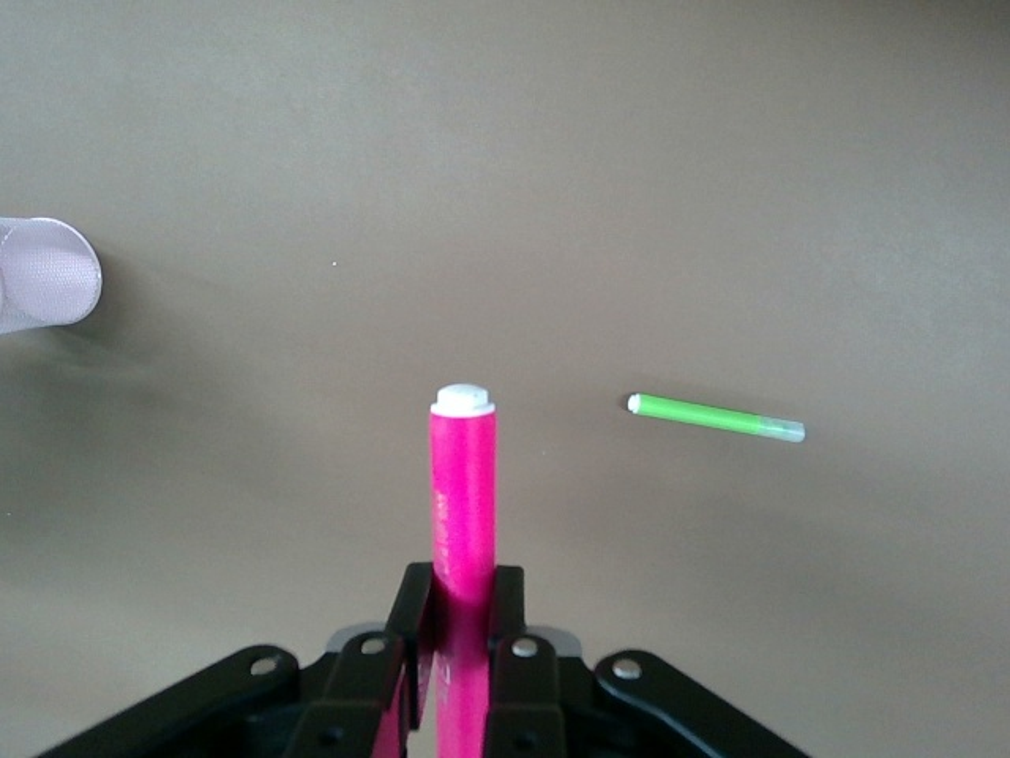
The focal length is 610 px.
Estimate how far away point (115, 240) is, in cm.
46.4
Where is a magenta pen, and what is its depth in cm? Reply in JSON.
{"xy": [463, 506], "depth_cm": 14.2}
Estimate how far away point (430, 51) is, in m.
0.422
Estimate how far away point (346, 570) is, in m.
0.516
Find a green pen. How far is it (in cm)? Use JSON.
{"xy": [720, 420], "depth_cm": 46.0}
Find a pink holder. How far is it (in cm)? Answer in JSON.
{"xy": [46, 273], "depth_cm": 43.4}
